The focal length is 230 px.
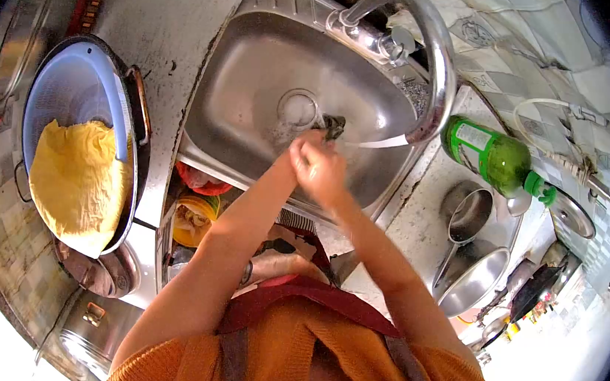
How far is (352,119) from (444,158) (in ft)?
0.82

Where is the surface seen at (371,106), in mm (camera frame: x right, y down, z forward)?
(173, -217, 547)

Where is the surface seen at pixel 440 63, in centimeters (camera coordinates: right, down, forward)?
(10.2, -9.6, 12.9)

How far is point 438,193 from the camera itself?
0.47 meters

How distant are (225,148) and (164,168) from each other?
20.4cm

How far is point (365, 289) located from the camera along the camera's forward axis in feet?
1.85

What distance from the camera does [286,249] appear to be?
0.55m

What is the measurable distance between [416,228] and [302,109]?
1.331 feet

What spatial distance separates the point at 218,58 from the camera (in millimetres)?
425

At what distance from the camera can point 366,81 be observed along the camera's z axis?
1.662 ft

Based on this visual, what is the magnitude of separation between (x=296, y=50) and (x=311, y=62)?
0.152 feet

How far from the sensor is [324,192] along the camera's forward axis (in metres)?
0.42

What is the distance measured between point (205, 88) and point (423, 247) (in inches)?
27.01

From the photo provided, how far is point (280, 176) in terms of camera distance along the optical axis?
42.7 cm

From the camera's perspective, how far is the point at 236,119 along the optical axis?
0.53 meters

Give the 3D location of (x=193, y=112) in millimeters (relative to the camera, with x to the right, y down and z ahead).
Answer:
(-277, -198, 499)

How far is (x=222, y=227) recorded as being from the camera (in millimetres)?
323
